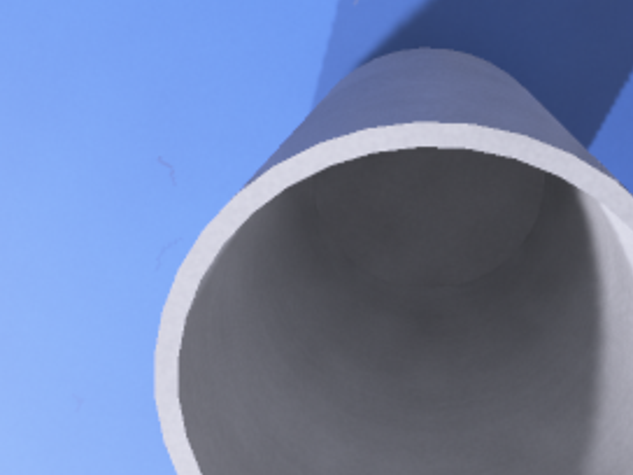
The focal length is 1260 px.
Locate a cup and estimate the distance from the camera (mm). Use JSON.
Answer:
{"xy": [436, 357], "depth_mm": 222}

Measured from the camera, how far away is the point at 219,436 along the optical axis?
0.570 feet

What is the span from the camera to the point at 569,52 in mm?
227

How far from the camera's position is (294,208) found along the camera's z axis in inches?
8.72

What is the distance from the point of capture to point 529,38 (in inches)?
8.93

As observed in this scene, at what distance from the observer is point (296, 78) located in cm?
23.3

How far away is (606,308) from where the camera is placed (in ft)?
0.632
